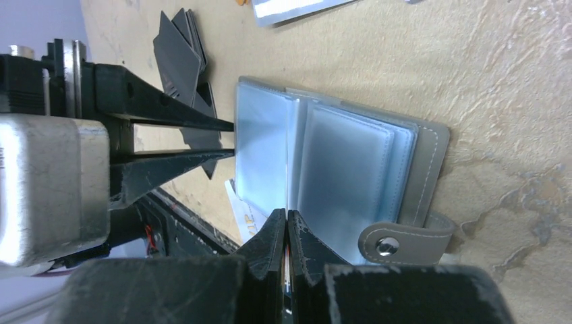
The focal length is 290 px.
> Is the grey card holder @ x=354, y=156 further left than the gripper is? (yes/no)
No.
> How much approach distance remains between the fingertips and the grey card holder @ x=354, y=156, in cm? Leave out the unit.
2.6
